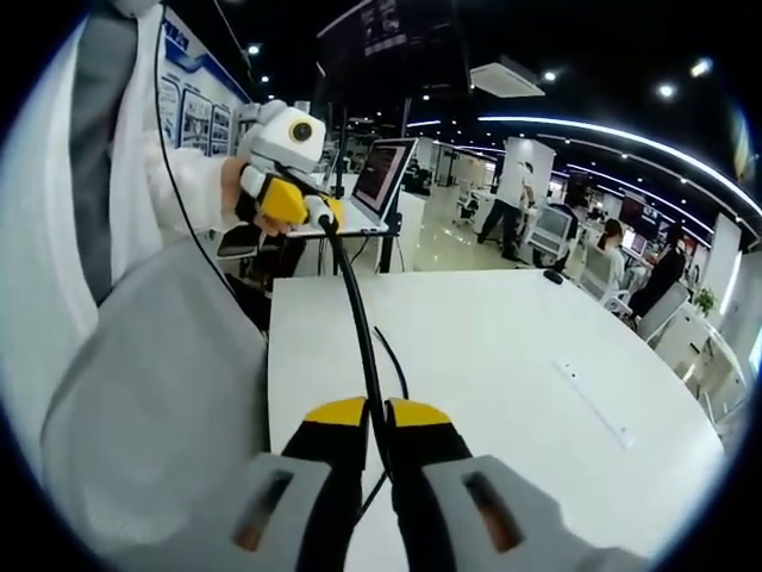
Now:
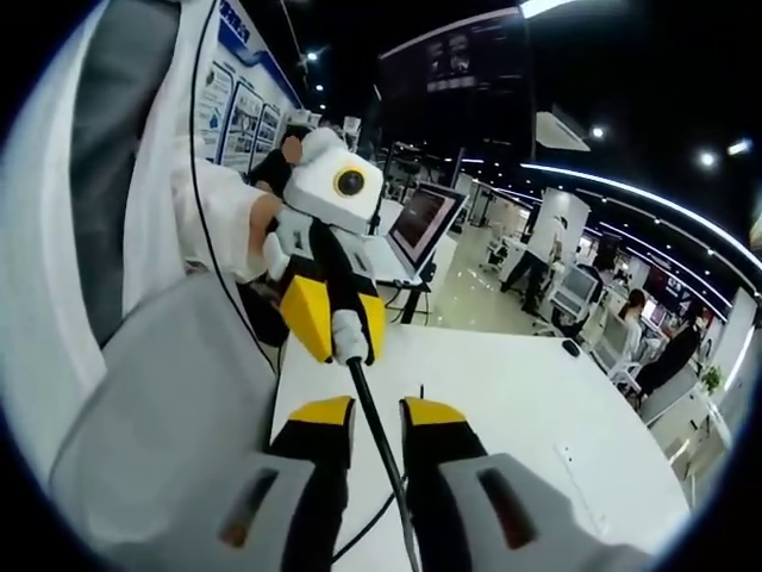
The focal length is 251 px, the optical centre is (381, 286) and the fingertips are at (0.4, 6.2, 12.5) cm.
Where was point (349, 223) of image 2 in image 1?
[304, 165]
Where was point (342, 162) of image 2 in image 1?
[293, 117]
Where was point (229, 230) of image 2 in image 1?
[202, 194]
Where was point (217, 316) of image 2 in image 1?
[200, 281]
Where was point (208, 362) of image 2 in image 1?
[197, 325]
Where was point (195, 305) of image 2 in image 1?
[179, 271]
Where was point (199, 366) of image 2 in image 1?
[188, 328]
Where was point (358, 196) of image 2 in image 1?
[309, 141]
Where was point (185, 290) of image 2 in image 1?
[168, 257]
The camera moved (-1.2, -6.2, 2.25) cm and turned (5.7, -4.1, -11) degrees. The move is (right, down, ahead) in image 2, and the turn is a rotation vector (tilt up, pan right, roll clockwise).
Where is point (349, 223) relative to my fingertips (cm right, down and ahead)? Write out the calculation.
In image 1: (304, 165)
Lens distortion: too large to triangulate
Depth by eye ≈ 20.7 cm
Right of the camera ≈ -2.7 cm
Down from the camera ≈ -5.4 cm
From the fingertips = (right, down, depth) − fingertips = (-2.7, -5.4, 20.7) − (0.4, 6.2, 12.5) = (-3.1, -11.6, 8.2) cm
Would the fingertips close on that exact spot? no
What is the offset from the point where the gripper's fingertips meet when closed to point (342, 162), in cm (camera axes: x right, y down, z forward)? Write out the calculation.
In image 1: (293, 117)
Lens distortion: too large to triangulate
Depth by eye ≈ 17.9 cm
Right of the camera ≈ -3.0 cm
Down from the camera ≈ -9.8 cm
From the fingertips = (right, down, depth) − fingertips = (-3.0, -9.8, 17.9) − (0.4, 6.2, 12.5) = (-3.4, -16.0, 5.4) cm
Would the fingertips close on that exact spot? no
